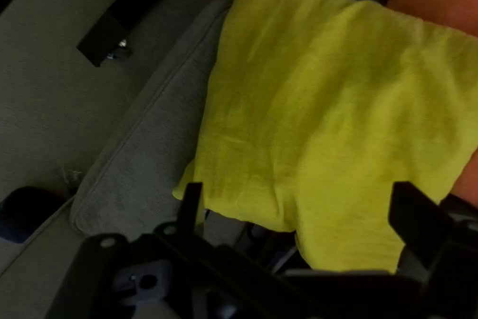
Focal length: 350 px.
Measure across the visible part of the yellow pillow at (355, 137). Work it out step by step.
Actual span ≈ 36.4 cm
Endpoints: (208, 85), (458, 174)
Span in the image = sqrt((458 - 208)^2 + (174 - 85)^2) = 265 px
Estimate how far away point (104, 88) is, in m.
1.06
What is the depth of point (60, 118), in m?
1.09
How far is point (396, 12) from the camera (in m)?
0.45
